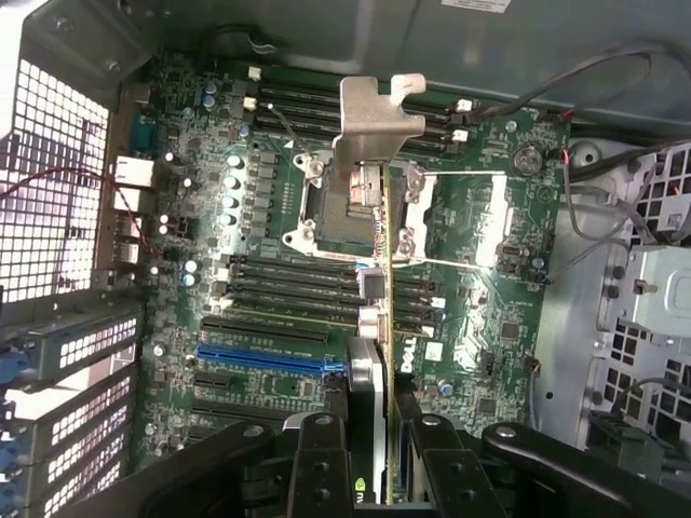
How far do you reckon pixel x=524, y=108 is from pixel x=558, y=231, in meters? 0.093 m
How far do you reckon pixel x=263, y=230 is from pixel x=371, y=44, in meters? 0.138 m
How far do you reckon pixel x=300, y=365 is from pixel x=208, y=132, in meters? 0.177 m
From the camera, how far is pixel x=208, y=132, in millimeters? 298 mm
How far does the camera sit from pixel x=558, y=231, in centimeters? 31.0 cm
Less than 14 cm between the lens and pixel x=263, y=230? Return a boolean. false
